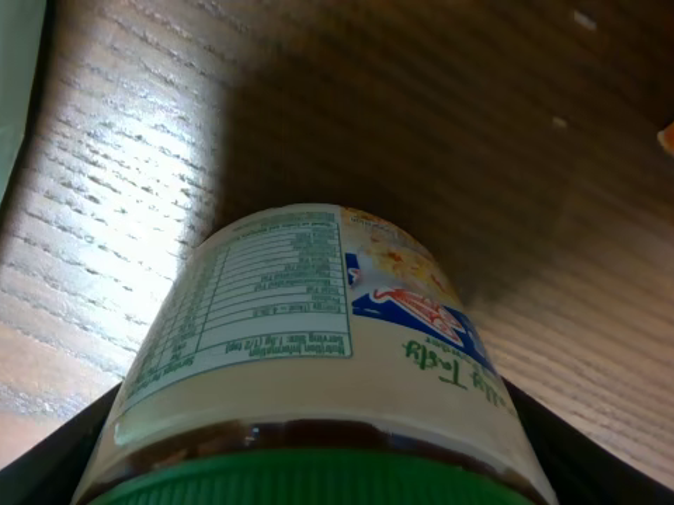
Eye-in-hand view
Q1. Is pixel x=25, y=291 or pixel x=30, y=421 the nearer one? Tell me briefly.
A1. Pixel x=25, y=291 is in front.

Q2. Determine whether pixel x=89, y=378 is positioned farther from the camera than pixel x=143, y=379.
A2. yes

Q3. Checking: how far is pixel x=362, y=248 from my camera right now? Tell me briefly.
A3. Roughly 82 millimeters from the viewpoint.

